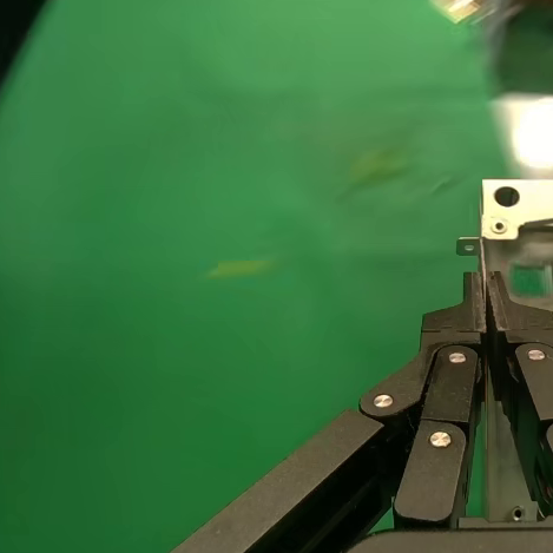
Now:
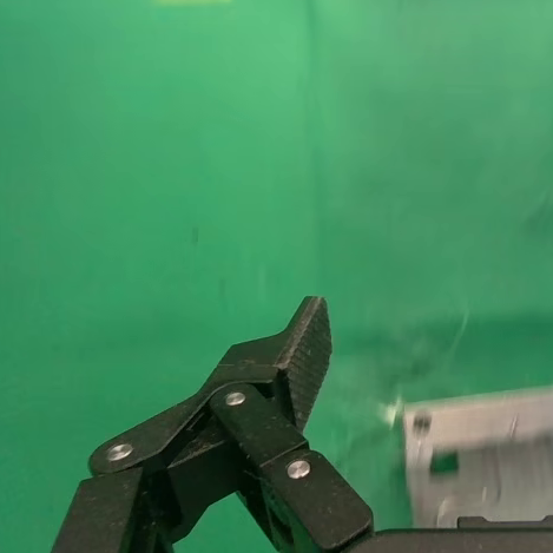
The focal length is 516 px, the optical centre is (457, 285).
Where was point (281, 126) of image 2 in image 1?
[291, 375]
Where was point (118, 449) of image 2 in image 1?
on the gripper
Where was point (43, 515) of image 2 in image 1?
out of view
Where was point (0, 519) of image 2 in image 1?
out of view
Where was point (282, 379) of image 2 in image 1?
on the gripper
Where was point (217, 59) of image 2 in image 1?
[246, 326]
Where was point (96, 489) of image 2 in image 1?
on the gripper
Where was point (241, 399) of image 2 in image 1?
on the gripper
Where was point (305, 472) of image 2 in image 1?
on the gripper
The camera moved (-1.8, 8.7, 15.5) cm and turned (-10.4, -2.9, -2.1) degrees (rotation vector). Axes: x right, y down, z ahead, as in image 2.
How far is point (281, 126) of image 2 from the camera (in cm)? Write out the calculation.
In image 1: (291, 375)
Lens distortion: small
Corrected for the turn = (291, 375) rotated by (10.4, 2.9, 2.1) degrees = (320, 274)
Disparity in y = 274 − 126 = 148 px
Pixels from centre = 274 − 285 = -11 px
Depth = (focal length × move down − pixels from centre × move ahead) ÷ disparity = (516 × 8.7 − (-11) × 15.5) ÷ 148 = (4489.2 − (-170.5)) ÷ 148 = 4659.7 ÷ 148 = 31.5 cm
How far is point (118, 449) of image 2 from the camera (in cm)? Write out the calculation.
In image 1: it moves with the camera, so can't triangulate
Estimated depth ≈ 9.0 cm
